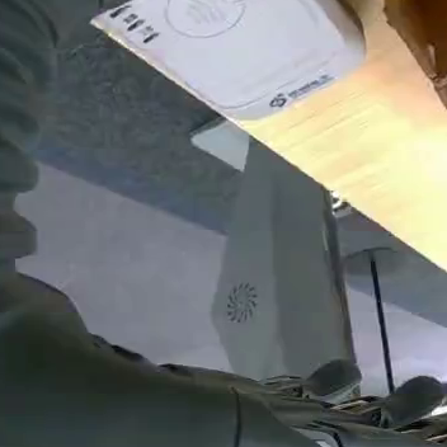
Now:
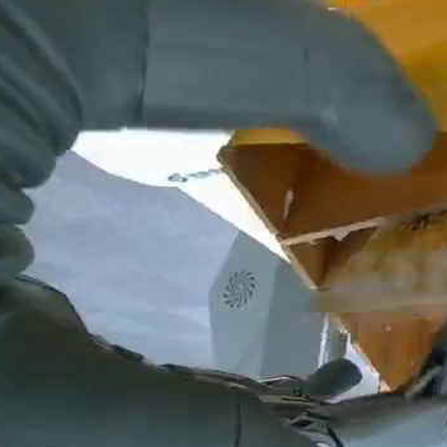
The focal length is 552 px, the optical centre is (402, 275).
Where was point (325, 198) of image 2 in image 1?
out of view
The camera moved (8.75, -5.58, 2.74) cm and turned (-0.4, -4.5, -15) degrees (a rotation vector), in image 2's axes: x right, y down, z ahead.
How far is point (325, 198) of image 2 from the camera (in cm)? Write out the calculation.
Same point in image 1: out of view, so can't triangulate
Estimated depth ≈ 17.2 cm
